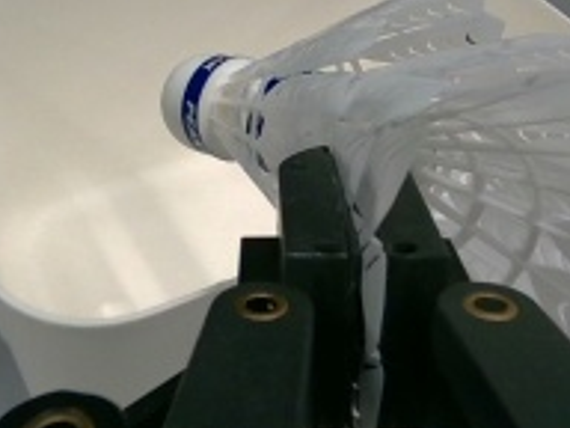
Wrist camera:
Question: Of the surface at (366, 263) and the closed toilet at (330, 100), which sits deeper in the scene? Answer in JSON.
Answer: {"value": null}

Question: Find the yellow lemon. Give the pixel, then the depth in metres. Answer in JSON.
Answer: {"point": null, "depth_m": null}

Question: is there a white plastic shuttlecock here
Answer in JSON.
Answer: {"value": true}

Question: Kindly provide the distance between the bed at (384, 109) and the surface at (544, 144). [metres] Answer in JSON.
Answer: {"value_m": null}

